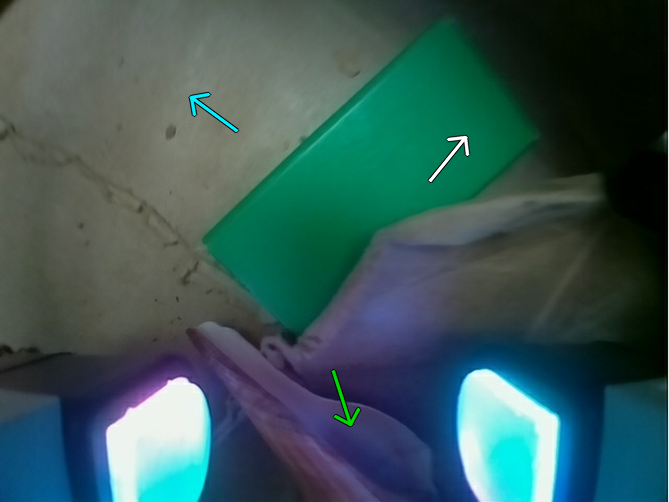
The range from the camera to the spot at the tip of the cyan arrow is 0.073 m.
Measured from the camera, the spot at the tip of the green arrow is 0.072 m away.
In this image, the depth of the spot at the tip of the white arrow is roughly 0.063 m.
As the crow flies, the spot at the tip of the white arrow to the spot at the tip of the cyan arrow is 0.057 m.
